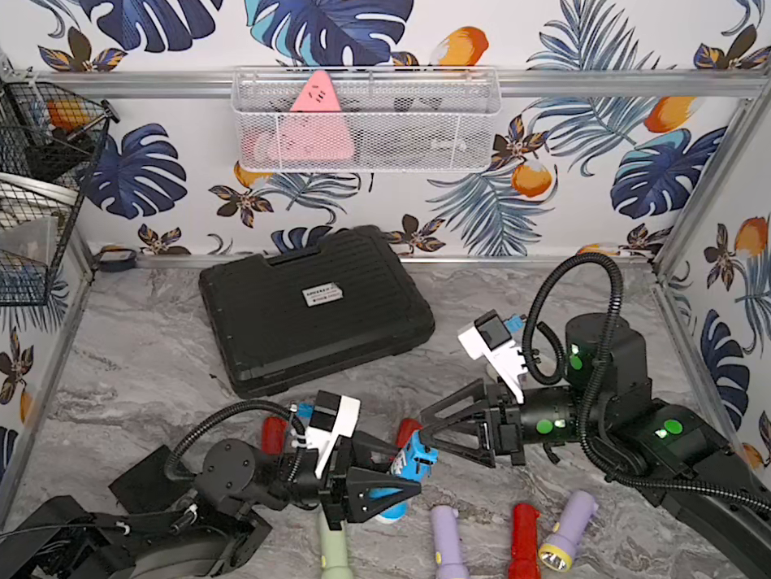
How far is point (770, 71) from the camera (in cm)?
93.0
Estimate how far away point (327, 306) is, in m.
1.084
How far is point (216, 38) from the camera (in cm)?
91.7
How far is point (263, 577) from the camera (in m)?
0.856
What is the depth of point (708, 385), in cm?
111.4
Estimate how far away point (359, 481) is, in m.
0.626
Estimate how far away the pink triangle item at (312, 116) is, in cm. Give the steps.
Endpoints: (312, 71), (312, 162)
Actual size ≈ 13.0 cm
Size in pixels = 162 − 71 = 91 px
Focal length ≈ 610 px
Depth = focal length × actual size ÷ size in pixels = 610 × 13.0 ÷ 91 = 87.1 cm
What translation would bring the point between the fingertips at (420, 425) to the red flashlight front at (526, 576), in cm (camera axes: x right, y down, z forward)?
16.3, 23.0, 16.4
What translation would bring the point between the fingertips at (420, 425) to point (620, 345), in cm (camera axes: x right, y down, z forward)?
16.4, -9.0, -11.4
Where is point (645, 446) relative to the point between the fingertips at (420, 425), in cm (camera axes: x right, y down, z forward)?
17.9, -0.2, -13.0
